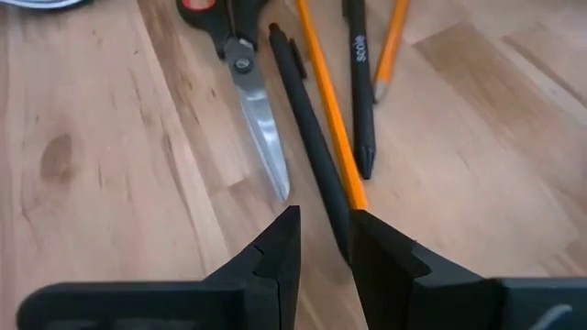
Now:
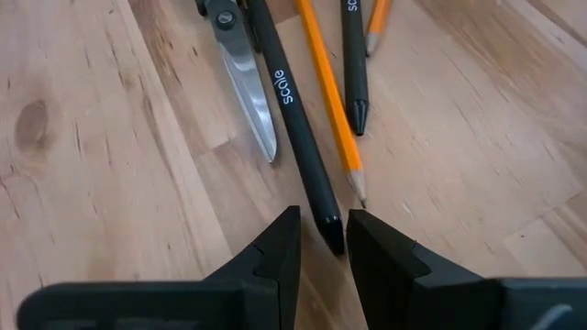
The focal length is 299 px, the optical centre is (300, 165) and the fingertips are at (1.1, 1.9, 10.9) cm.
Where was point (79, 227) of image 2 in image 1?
[97, 260]
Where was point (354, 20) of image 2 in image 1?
[362, 69]
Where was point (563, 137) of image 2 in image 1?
[560, 186]
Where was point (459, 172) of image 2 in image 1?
[463, 218]
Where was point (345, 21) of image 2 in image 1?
[354, 70]
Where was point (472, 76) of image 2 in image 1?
[472, 124]
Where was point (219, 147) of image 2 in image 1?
[234, 185]
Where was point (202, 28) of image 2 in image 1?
[220, 72]
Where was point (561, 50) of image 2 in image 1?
[555, 102]
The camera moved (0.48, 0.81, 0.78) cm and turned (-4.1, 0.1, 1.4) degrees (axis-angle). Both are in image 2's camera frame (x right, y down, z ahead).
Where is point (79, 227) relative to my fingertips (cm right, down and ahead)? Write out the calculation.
In image 1: (97, 260)
Lens distortion: small
Corrected for the turn = (97, 260) rotated by (4.1, -0.1, -1.4) degrees = (102, 242)
Parallax in x = 102 − 79 = 23 px
Pixels from centre = 102 − 300 = -198 px
Depth = (focal length × move right − pixels from centre × move ahead) / parallax = (299 × 0.48 − (-198) × 0.78) / 23 = (143.52 − (-154.44)) / 23 = 297.96 / 23 = 13.0 cm
Right of the camera = (x − centre x) × depth / focal length = (79 − 300) × 13.0 / 299 = -9.6 cm
Down from the camera = (y − centre y) × depth / focal length = (227 − 165) × 13.0 / 299 = 2.7 cm
From the fingertips = (right, down, depth) − fingertips = (-9.6, 2.7, 13.0) − (1.1, 1.9, 10.9) = (-10.7, 0.8, 2.1) cm
If I closed now, would that point be between the fingertips? no
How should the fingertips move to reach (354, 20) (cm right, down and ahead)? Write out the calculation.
In image 1: (362, 69)
Lens distortion: small
Corrected for the turn = (362, 69) rotated by (4.1, -0.1, -1.4) degrees = (360, 43)
Parallax in y = 43 − 20 = 23 px
Pixels from centre = 43 − 165 = -122 px
Depth = (focal length × move down − pixels from centre × move ahead) / parallax = (299 × 0.81 − (-122) × 0.78) / 23 = (242.19 − (-95.16)) / 23 = 337.35 / 23 = 14.7 cm
Right of the camera = (x − centre x) × depth / focal length = (354 − 300) × 14.7 / 299 = 2.7 cm
Down from the camera = (y − centre y) × depth / focal length = (20 − 165) × 14.7 / 299 = -7.1 cm
From the fingertips = (right, down, depth) − fingertips = (2.7, -7.1, 14.7) − (1.1, 1.9, 10.9) = (1.6, -9.0, 3.8) cm
If I closed now, would that point be between the fingertips? no
